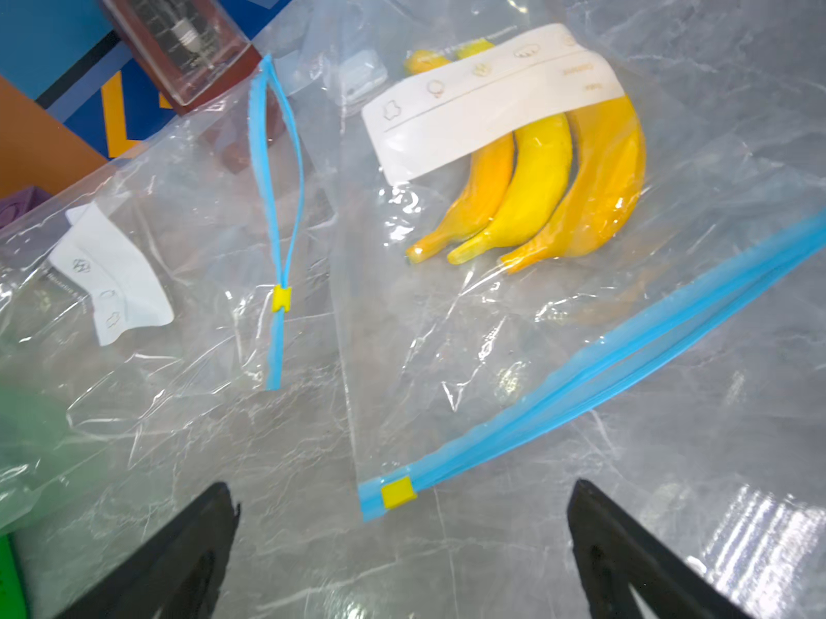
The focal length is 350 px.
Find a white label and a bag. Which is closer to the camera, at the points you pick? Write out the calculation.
White label: pixel (452, 108), depth ≈ 18.7 cm
Bag: pixel (94, 327), depth ≈ 25.4 cm
Comparison: 18.7 < 25.4
Closer: white label
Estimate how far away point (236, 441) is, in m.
0.23
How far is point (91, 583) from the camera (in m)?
0.22
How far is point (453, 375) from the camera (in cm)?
20.9
